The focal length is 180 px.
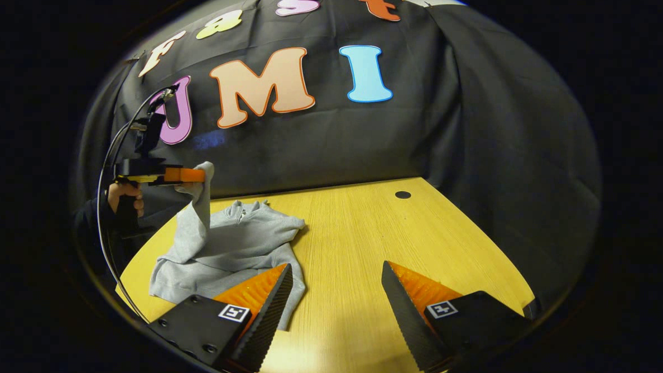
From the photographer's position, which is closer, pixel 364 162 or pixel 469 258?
pixel 469 258

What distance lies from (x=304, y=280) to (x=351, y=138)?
52.9cm

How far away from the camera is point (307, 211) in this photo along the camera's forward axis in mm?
551

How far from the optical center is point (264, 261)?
32.2cm

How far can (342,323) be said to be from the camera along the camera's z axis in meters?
0.195

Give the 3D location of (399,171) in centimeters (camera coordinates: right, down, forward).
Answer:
(27.4, -6.9, 68.1)

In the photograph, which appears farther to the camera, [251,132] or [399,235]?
[251,132]

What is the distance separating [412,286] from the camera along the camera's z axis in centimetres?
9.4

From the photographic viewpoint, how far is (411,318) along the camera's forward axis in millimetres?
66

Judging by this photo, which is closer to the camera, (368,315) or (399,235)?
(368,315)

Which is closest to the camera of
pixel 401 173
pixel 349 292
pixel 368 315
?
pixel 368 315

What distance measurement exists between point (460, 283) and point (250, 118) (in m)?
0.791

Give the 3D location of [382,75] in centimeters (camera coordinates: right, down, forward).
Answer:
(18.4, -47.5, 52.9)

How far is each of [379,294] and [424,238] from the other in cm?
19.0

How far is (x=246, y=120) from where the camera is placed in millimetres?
562

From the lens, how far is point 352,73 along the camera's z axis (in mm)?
525

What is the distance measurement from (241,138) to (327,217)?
45.4 cm

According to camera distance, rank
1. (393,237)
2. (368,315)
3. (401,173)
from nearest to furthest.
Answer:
1. (368,315)
2. (393,237)
3. (401,173)

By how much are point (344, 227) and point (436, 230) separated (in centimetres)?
23.4

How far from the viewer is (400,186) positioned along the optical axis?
0.628 metres

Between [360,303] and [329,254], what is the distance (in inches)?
5.79

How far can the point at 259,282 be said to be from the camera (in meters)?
0.106

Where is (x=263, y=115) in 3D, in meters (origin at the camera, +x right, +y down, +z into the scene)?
(-0.244, -0.289, 0.566)
